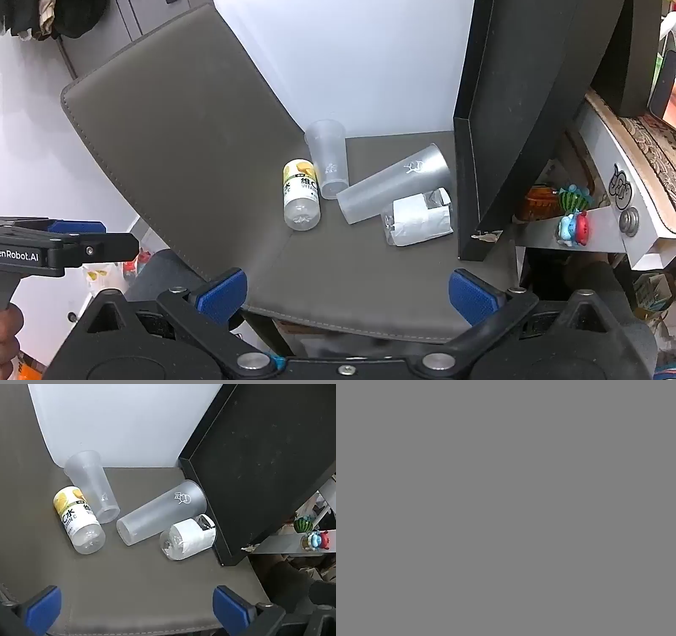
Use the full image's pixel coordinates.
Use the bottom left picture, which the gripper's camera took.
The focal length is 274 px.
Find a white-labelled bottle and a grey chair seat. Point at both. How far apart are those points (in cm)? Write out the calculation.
White-labelled bottle: pixel (188, 536), depth ≈ 49.8 cm
Grey chair seat: pixel (141, 591), depth ≈ 47.0 cm
Gap in the image plane ≈ 12.8 cm
Depth gap = 49.8 - 47.0 = 2.8 cm
Distance = √(gap in the image plane² + depth gap²) = √(12.8² + 2.8²) = 13.1 cm
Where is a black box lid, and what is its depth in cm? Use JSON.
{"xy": [276, 445], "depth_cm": 46.7}
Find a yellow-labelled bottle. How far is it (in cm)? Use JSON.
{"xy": [78, 520], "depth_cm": 48.0}
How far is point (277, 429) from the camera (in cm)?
46.4
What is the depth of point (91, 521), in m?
0.484
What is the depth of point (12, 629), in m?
0.077
